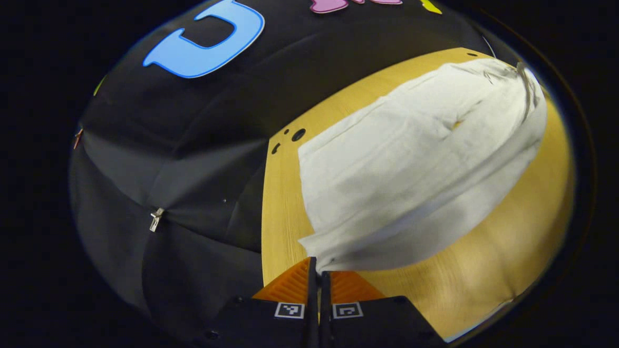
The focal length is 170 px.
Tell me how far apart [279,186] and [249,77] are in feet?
1.02

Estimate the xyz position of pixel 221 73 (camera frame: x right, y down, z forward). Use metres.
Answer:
(-0.217, -0.279, 0.296)

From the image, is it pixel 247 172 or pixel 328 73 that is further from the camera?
pixel 247 172

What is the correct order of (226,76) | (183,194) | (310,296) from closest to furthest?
(310,296), (226,76), (183,194)

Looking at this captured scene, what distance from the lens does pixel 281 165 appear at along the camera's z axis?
1.327 feet

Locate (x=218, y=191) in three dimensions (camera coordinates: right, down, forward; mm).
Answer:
(-332, 68, 544)

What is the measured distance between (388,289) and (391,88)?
406 millimetres

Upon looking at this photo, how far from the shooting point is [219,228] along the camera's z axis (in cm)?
54.2

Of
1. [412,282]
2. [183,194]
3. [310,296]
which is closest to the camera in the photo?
[310,296]

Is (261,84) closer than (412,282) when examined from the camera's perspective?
No

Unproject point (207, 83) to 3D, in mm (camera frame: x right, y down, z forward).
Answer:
(-256, -259, 303)

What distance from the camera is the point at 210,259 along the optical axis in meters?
0.42

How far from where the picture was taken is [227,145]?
1.584 ft

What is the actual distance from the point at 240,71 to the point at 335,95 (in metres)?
0.27

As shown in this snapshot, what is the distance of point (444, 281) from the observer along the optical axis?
8.7cm

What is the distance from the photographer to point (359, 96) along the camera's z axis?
1.167 feet

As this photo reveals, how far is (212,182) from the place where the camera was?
525 mm

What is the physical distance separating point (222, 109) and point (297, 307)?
480mm

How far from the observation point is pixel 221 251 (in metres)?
0.47

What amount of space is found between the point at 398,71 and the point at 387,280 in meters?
0.50

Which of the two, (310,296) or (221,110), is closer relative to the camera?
(310,296)

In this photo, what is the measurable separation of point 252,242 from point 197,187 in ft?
1.04

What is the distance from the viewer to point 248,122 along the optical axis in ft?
1.46
